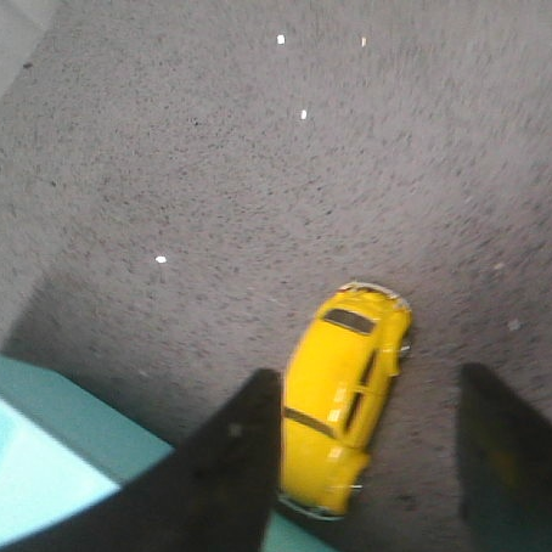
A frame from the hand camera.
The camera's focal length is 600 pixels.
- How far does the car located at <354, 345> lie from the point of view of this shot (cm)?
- 27 cm.
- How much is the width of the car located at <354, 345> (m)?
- 0.05 m.
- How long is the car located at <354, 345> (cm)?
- 12 cm.
